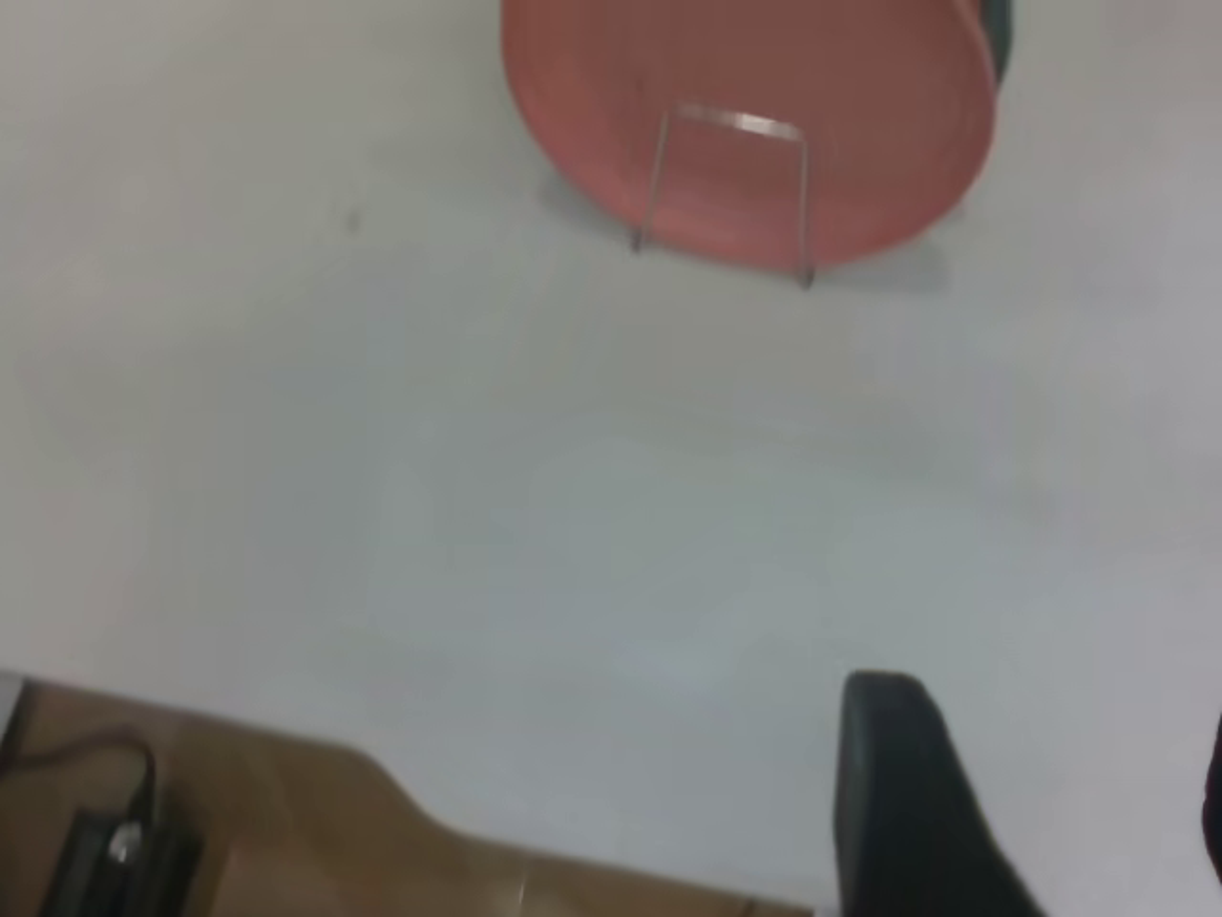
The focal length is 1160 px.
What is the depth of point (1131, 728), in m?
0.474
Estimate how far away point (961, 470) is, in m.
0.517
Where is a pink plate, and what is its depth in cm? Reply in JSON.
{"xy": [884, 86], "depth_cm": 49.2}
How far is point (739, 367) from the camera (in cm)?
54.1
